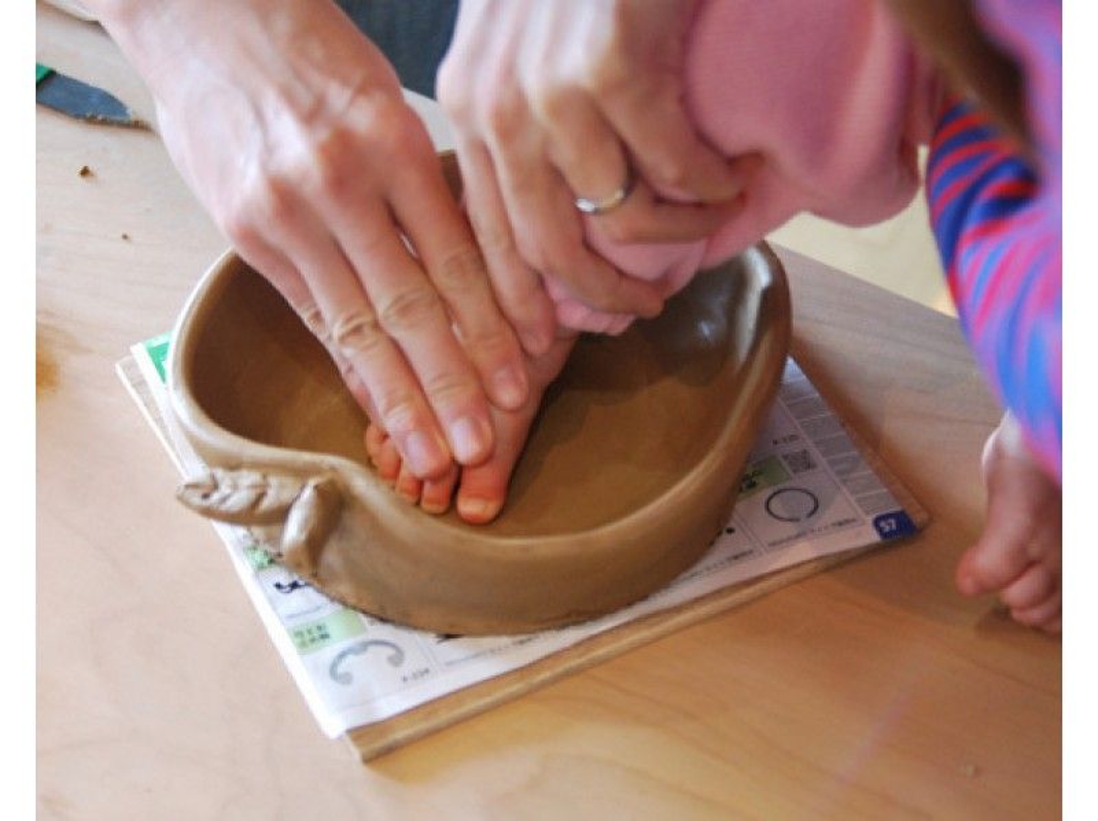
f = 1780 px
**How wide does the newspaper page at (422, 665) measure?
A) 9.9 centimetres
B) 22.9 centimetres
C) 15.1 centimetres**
B)

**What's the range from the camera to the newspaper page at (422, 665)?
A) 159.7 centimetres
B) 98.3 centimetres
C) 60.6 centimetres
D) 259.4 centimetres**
C)

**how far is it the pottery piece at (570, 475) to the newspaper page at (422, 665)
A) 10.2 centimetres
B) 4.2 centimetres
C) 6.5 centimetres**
A)

